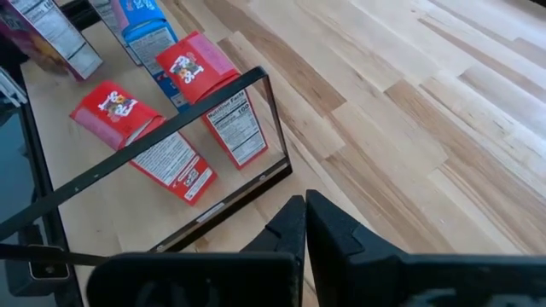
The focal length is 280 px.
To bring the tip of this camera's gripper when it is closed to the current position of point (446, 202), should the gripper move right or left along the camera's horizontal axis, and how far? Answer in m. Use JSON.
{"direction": "right", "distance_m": 0.176}

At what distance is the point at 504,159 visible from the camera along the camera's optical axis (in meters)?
0.316

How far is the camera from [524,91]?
1.145ft

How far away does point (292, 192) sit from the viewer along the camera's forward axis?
0.335 metres

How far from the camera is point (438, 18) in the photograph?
0.422 metres

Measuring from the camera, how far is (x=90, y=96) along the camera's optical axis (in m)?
0.210

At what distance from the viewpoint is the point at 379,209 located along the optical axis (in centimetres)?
31.1

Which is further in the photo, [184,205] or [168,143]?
[184,205]

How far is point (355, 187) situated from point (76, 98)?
464 mm

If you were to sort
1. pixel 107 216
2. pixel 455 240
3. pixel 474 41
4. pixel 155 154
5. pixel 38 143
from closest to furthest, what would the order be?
1. pixel 155 154
2. pixel 455 240
3. pixel 107 216
4. pixel 474 41
5. pixel 38 143

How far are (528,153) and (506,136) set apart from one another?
28 millimetres

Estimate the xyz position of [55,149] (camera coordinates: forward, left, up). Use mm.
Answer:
(414, 338, 7)

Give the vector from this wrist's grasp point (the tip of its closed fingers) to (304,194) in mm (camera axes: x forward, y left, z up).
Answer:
(209, -20, -27)

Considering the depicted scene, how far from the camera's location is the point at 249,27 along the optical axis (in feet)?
1.547

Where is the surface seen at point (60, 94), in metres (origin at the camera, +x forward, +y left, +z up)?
(0.465, 0.372, 0.102)

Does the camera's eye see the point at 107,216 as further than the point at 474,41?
No

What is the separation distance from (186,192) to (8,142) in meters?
0.380

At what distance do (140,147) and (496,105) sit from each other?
405 millimetres

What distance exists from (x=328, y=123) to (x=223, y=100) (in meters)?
0.214

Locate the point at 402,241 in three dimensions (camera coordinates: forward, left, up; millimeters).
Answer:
(294, -132, -94)

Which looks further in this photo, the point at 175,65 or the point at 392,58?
the point at 392,58

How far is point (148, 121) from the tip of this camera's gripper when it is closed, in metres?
0.139

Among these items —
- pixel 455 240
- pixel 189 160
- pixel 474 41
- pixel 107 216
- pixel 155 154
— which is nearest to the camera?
pixel 155 154

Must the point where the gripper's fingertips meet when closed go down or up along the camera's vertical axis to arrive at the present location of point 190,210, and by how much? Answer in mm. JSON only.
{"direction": "down", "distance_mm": 41}

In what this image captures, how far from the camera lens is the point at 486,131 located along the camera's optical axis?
1.091ft

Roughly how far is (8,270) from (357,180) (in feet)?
1.260

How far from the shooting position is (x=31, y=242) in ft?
1.038
